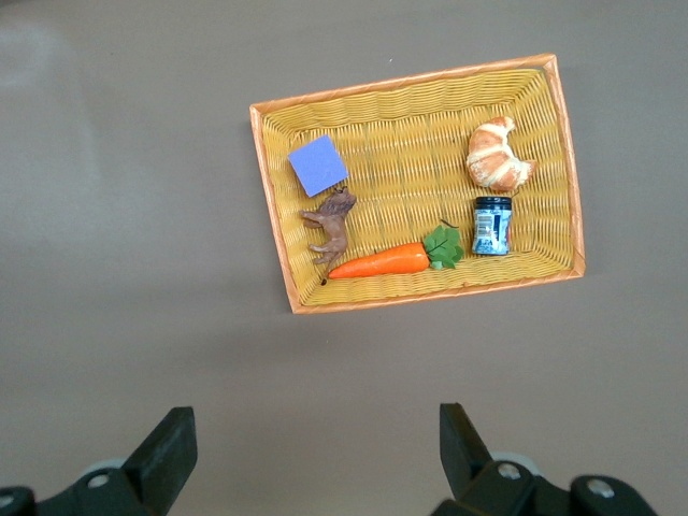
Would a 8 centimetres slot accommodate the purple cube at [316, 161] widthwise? Yes
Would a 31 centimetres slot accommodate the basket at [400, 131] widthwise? No
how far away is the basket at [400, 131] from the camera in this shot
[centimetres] About 58.5 centimetres
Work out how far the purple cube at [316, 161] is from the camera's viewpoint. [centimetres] About 53.5 centimetres
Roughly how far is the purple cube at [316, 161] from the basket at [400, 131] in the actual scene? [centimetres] About 13.6 centimetres
